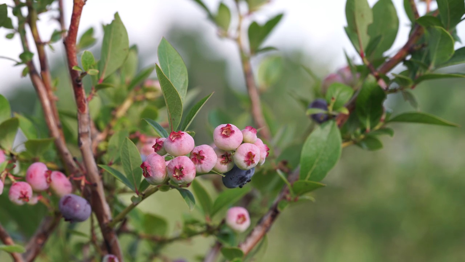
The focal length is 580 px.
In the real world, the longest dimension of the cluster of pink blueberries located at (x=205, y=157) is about 5 centimeters.
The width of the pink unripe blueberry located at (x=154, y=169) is 1 centimeter.
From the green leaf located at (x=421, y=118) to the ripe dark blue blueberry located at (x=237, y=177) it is 11 centimeters.
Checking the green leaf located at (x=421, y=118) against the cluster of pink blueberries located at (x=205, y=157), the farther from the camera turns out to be the green leaf.
